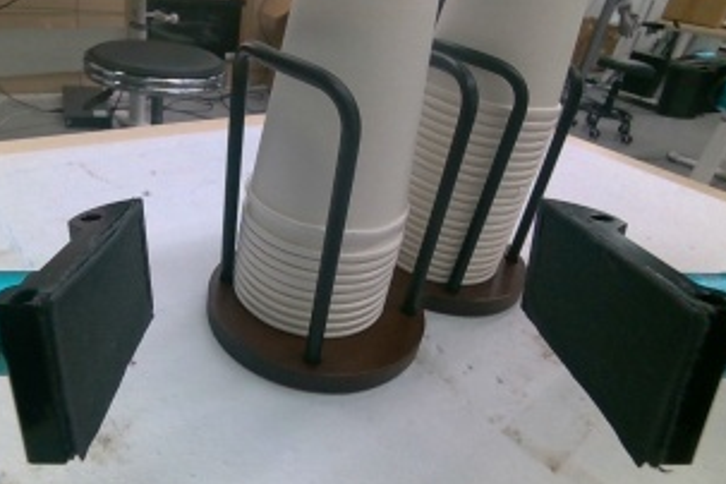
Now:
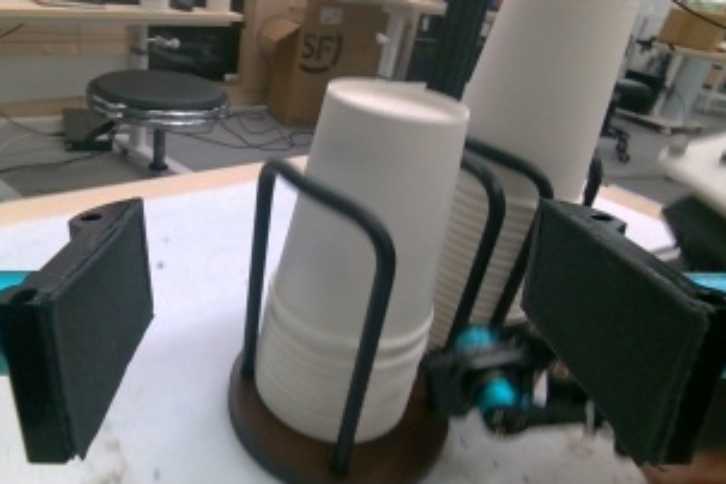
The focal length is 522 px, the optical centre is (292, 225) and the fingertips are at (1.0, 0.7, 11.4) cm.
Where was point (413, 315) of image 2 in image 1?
[386, 206]
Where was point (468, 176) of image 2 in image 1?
[441, 73]
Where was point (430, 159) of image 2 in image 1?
[399, 33]
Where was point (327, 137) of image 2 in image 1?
[299, 18]
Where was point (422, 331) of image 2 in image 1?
[397, 225]
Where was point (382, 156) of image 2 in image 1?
[352, 32]
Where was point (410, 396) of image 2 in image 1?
[387, 296]
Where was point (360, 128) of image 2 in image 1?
[330, 2]
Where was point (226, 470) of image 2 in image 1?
[205, 371]
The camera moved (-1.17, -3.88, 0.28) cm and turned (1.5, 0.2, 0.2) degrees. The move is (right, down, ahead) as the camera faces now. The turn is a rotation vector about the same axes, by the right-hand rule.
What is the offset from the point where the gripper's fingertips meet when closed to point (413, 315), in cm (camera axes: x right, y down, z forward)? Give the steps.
In image 1: (386, 206)
Lens distortion: small
Corrected for the turn = (386, 206) rotated by (-1.5, -0.2, -0.2) degrees = (384, 219)
Parallax in y = 219 - 315 = -96 px
Pixels from centre = 219 - 225 = -6 px
Depth = (focal length * move down - pixels from centre * move ahead) / parallax = (522 * (-3.88) - (-6) * 0.28) / (-96) = (-2025.36 - (-1.68)) / (-96) = -2023.68 / (-96) = 21.1 cm
Right of the camera = (x - centre x) * depth / focal length = (413 - 292) * 21.1 / 522 = 4.9 cm
Down from the camera = (y - centre y) * depth / focal length = (315 - 225) * 21.1 / 522 = 3.6 cm
From the fingertips = (right, down, depth) - fingertips = (4.9, 3.6, 21.1) - (1.0, 0.7, 11.4) = (3.9, 2.9, 9.7) cm
Would closing now pinch that exact spot? no
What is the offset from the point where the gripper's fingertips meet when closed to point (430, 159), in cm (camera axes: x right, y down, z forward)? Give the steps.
In image 1: (399, 33)
Lens distortion: small
Corrected for the turn = (399, 33) rotated by (-1.5, -0.2, -0.2) degrees = (395, 48)
Parallax in y = 48 - 159 = -111 px
Pixels from centre = 48 - 225 = -177 px
Depth = (focal length * move down - pixels from centre * move ahead) / parallax = (522 * (-3.88) - (-177) * 0.28) / (-111) = (-2025.36 - (-49.56)) / (-111) = -1975.8 / (-111) = 17.8 cm
Right of the camera = (x - centre x) * depth / focal length = (430 - 292) * 17.8 / 522 = 4.7 cm
Down from the camera = (y - centre y) * depth / focal length = (159 - 225) * 17.8 / 522 = -2.3 cm
From the fingertips = (right, down, depth) - fingertips = (4.7, -2.3, 17.8) - (1.0, 0.7, 11.4) = (3.7, -3.0, 6.4) cm
Would closing now pinch that exact spot? no
